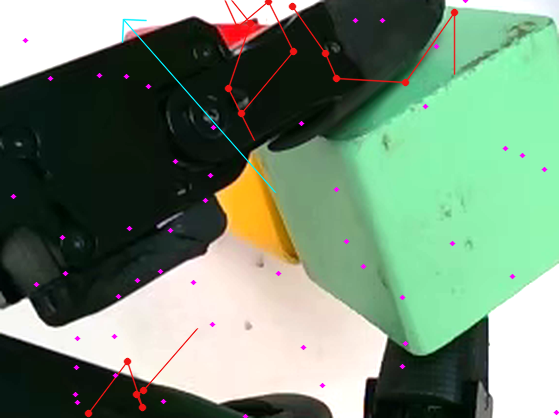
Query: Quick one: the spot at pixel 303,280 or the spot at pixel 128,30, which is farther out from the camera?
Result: spot at pixel 303,280
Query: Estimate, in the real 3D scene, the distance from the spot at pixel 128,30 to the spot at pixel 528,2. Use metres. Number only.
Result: 0.166
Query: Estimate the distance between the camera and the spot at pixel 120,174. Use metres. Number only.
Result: 0.088
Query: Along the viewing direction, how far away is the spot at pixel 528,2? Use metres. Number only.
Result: 0.319
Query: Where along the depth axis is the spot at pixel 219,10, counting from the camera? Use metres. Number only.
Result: 0.270
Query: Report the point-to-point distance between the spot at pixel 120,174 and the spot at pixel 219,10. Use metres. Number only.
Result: 0.192
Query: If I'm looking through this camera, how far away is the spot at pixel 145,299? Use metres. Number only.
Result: 0.278
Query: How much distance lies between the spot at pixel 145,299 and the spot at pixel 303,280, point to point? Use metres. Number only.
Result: 0.064
